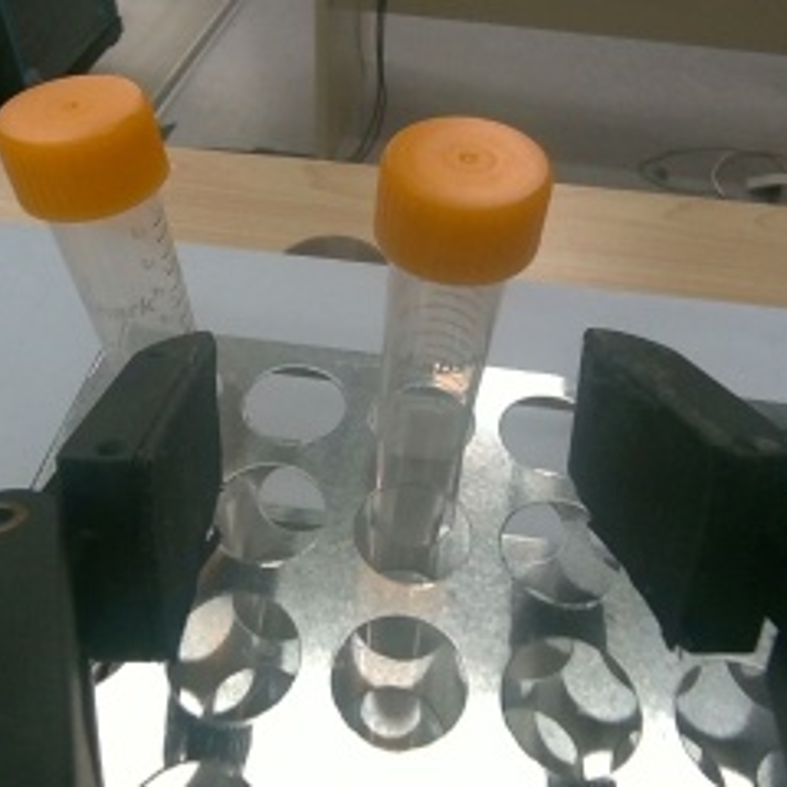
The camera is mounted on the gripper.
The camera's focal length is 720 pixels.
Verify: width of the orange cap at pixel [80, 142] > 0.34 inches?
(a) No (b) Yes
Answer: (b) Yes
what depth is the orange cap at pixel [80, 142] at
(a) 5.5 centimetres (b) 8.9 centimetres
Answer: (b) 8.9 centimetres
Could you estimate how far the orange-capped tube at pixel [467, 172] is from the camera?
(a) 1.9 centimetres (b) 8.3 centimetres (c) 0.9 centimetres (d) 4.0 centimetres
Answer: (b) 8.3 centimetres
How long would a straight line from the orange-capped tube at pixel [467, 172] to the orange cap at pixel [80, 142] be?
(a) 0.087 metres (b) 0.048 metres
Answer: (b) 0.048 metres
